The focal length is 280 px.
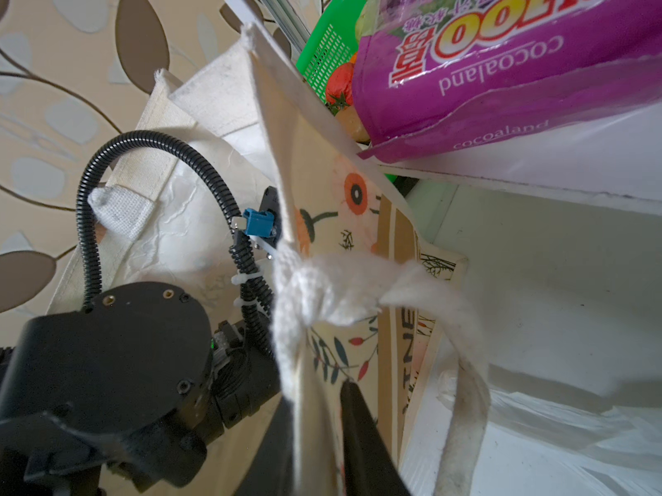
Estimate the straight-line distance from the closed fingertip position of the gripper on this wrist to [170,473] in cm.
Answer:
10.2

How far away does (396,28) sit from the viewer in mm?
148

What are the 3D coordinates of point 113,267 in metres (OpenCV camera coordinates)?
(-0.177, 0.014, 0.220)

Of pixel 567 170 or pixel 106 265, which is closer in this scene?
pixel 567 170

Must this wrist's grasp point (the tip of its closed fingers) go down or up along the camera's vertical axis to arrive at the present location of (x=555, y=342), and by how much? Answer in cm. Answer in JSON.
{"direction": "down", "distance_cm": 2.9}

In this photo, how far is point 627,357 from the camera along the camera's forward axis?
0.224 metres

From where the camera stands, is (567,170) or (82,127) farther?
(82,127)

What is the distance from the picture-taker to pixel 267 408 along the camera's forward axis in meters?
0.378

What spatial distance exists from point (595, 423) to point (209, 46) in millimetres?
737

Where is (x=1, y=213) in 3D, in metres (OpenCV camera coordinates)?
(-0.494, -0.049, 0.397)

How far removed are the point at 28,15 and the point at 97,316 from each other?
0.530m

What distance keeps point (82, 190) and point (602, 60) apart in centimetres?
28.4

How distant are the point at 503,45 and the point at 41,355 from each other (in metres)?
0.205

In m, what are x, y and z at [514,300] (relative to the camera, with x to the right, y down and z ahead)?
(0.176, 0.047, 0.277)

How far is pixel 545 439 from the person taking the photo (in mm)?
232

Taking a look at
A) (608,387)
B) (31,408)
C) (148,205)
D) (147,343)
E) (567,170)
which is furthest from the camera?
(608,387)

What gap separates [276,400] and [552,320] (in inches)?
12.81

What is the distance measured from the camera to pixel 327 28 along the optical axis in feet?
1.640

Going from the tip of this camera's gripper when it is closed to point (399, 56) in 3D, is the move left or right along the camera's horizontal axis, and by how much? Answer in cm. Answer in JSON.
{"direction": "right", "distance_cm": 3.8}

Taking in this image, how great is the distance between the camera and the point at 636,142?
132 mm

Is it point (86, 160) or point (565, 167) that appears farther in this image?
point (86, 160)

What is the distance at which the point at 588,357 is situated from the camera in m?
0.236

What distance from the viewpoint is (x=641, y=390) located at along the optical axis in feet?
0.704

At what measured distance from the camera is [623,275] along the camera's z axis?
241 mm

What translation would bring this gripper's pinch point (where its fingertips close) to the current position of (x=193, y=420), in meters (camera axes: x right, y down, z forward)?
(-0.056, 0.022, 0.025)

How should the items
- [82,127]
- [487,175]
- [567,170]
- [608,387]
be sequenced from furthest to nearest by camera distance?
[82,127], [608,387], [487,175], [567,170]

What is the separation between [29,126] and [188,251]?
403 millimetres
